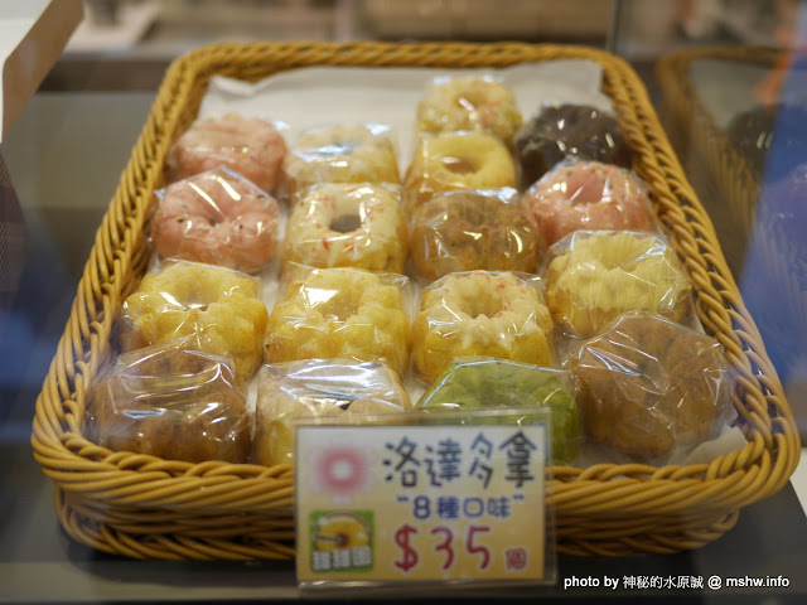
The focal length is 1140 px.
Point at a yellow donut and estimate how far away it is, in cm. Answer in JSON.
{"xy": [319, 400], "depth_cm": 54.1}
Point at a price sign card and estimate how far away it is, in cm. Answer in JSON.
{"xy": [421, 503], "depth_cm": 47.3}
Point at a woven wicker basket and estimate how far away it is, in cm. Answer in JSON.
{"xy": [265, 497], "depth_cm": 49.8}
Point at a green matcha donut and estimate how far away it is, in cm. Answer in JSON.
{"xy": [510, 396], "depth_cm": 54.4}
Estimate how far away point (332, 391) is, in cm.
54.8
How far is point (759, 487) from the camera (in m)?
0.51
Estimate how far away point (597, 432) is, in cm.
56.2
